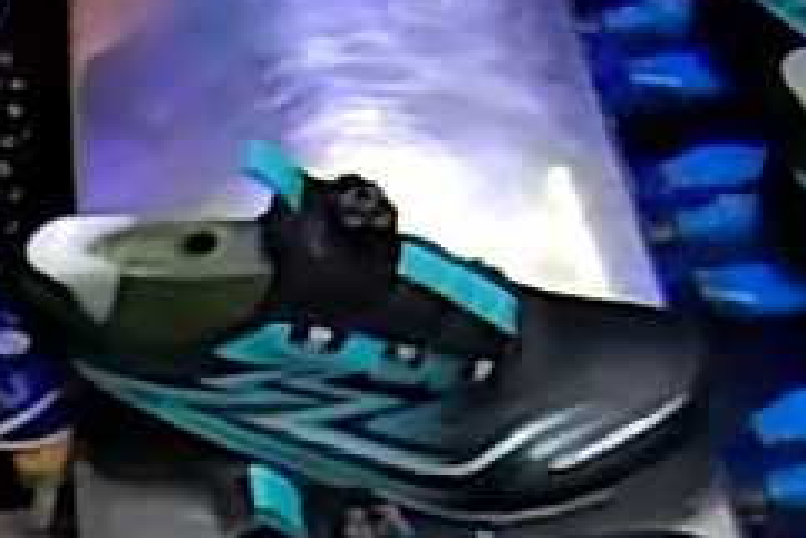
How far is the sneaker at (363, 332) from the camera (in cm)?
66.6
